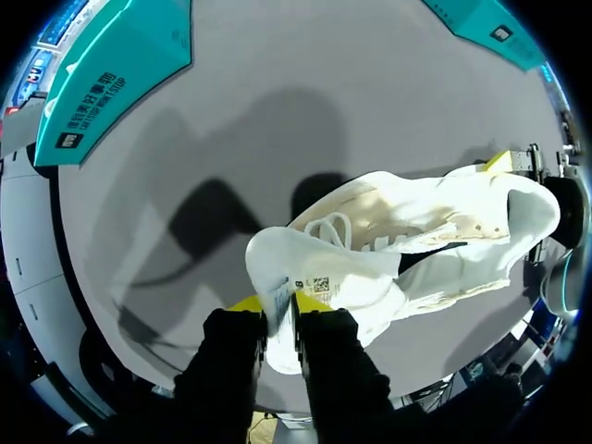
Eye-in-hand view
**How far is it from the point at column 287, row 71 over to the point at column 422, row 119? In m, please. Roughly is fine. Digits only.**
0.15

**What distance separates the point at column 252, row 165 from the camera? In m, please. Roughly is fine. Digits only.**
0.18

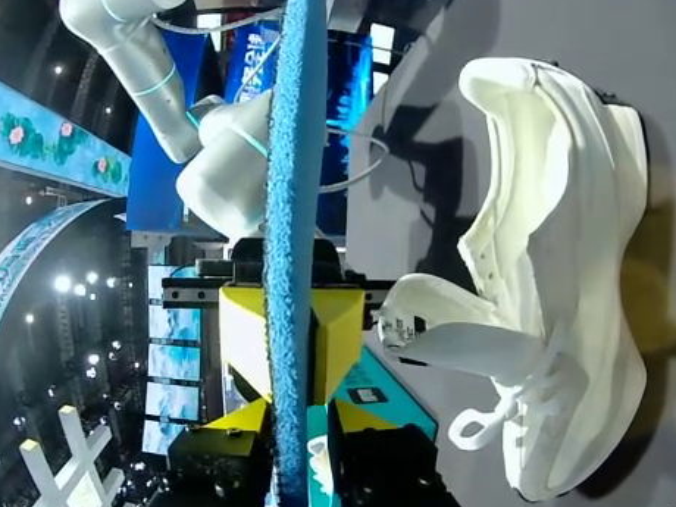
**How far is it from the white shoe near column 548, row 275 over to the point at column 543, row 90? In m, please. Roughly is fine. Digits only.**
0.09

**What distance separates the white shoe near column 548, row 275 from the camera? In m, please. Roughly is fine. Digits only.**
0.11

